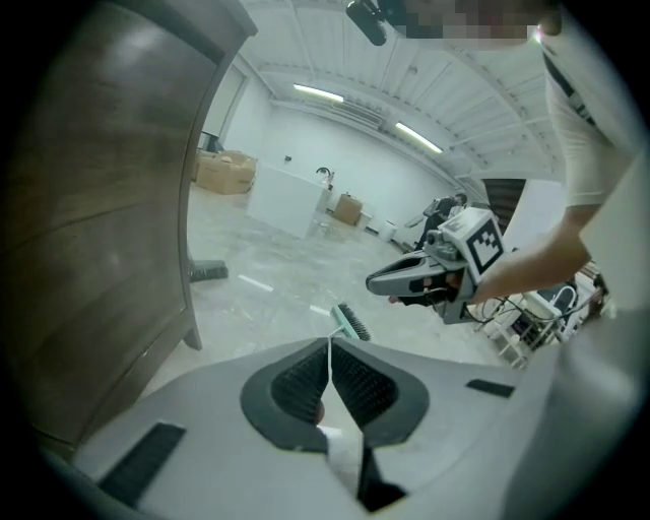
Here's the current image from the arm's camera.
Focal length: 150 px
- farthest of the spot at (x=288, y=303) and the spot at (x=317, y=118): The spot at (x=317, y=118).
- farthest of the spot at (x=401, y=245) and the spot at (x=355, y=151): The spot at (x=401, y=245).
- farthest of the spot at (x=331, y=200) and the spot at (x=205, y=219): The spot at (x=331, y=200).
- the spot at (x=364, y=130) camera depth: 10.7 feet.
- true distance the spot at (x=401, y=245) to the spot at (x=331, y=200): 8.3 feet.
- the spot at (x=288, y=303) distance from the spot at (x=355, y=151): 15.1 feet.
